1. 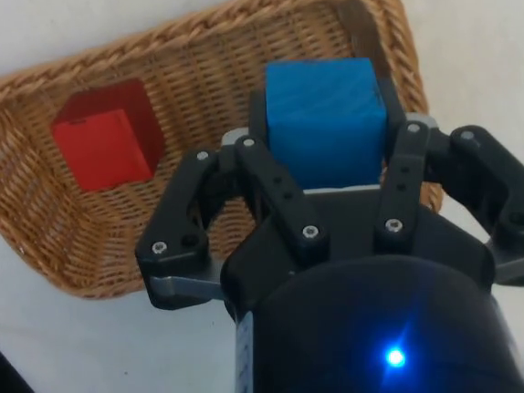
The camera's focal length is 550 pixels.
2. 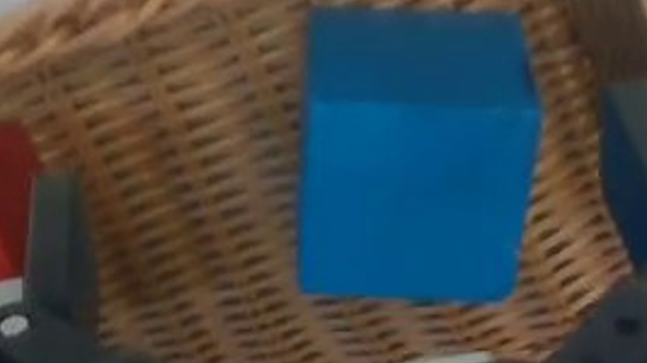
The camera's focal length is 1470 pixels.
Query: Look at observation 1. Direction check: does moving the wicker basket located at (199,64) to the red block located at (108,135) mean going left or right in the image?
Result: left
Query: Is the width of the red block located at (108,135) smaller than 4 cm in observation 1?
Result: nope
